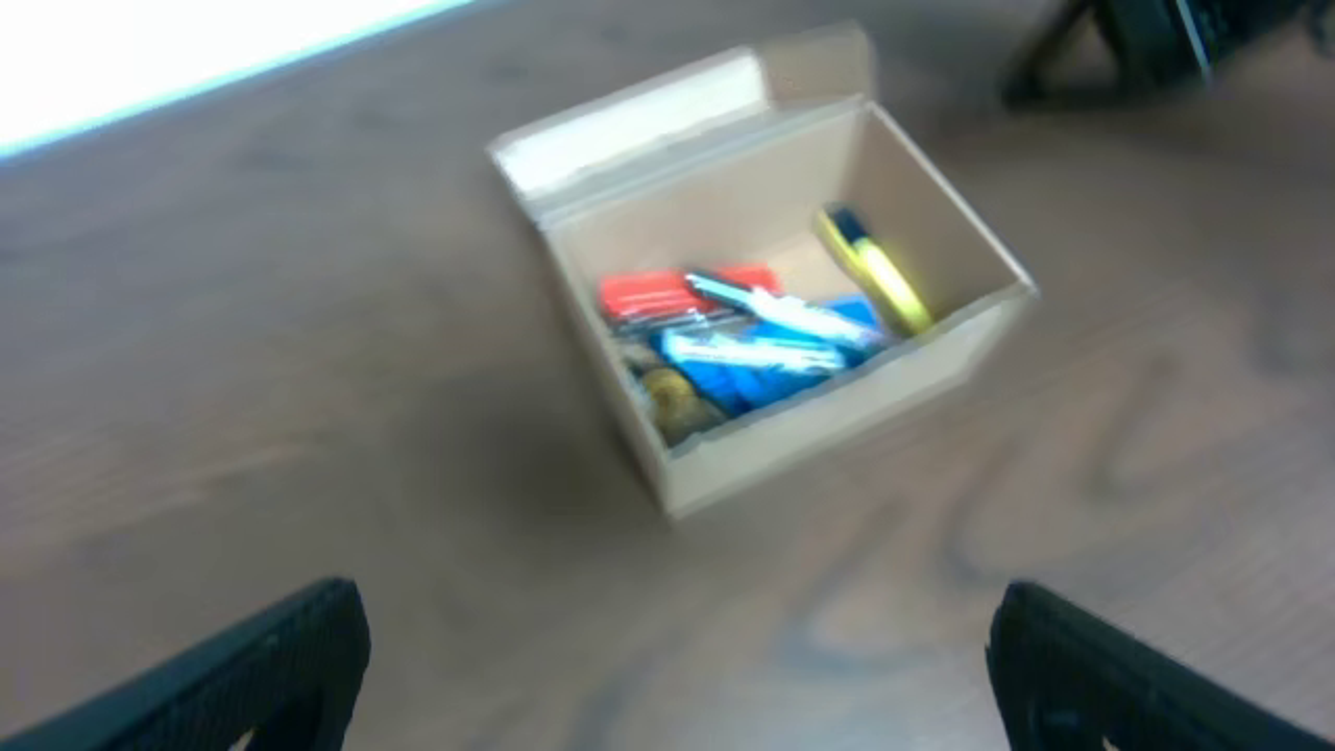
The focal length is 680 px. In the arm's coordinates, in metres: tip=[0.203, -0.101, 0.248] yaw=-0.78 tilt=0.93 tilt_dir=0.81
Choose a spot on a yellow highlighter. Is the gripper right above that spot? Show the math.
Yellow highlighter: at (850, 243)
Where the gripper would land: (681, 693)
Offset right in the picture: about 0.102 m
Offset up in the picture: about 0.251 m
Picture right, in the arm's axes = (cos(yaw), sin(yaw)) = (cos(-0.78), sin(-0.78)) = (0.711, -0.703)
Picture up, in the arm's axes = (-sin(yaw), cos(yaw)) = (0.703, 0.711)
Move = offset right * picture right + offset up * picture up = 0.102 * (0.711, -0.703) + 0.251 * (0.703, 0.711) = (0.249, 0.107) m
Target = tip + move = (0.203, -0.101) + (0.249, 0.107) = (0.452, 0.006) m
Length of the move = sqrt(0.249^2 + 0.107^2) = 0.271 m
Lined up (within 0.02 m)? 0.271 >= 0.02, so no
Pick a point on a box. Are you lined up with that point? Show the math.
Box: at (683, 174)
Where the gripper would land: (681, 693)
Offset right in the picture: about 0.000 m
Offset up in the picture: about 0.233 m
Picture right, in the arm's axes = (cos(yaw), sin(yaw)) = (cos(-0.78), sin(-0.78)) = (0.711, -0.703)
Picture up, in the arm's axes = (-sin(yaw), cos(yaw)) = (0.703, 0.711)
Move = offset right * picture right + offset up * picture up = 0.000 * (0.711, -0.703) + 0.233 * (0.703, 0.711) = (0.164, 0.166) m
Target = tip + move = (0.203, -0.101) + (0.164, 0.166) = (0.367, 0.065) m
Length of the move = sqrt(0.164^2 + 0.166^2) = 0.233 m
Lined up (within 0.02 m)? 0.233 >= 0.02, so no
